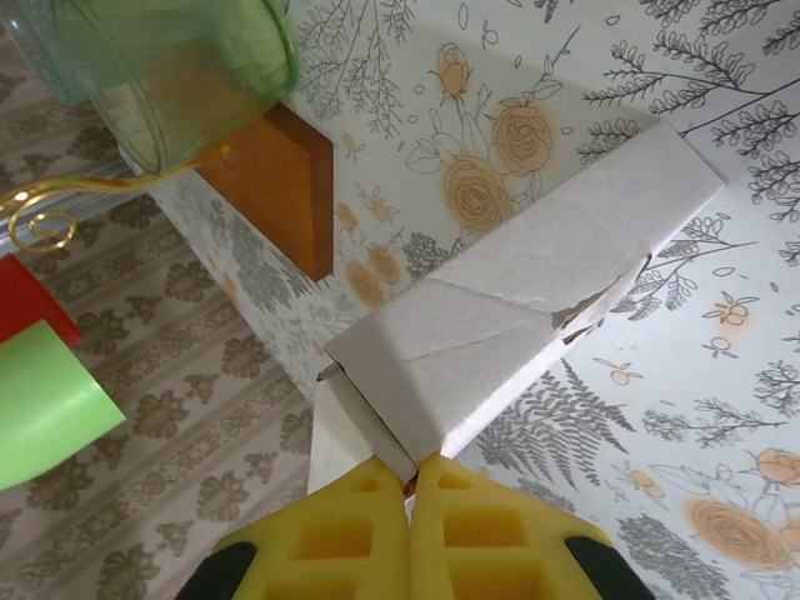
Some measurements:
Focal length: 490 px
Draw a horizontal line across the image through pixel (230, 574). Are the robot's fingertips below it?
no

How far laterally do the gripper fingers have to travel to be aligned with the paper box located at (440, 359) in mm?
right: 7

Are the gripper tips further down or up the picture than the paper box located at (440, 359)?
down

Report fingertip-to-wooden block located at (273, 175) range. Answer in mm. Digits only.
268

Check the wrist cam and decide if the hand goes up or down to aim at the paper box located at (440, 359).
up

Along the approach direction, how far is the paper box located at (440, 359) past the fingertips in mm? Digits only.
18

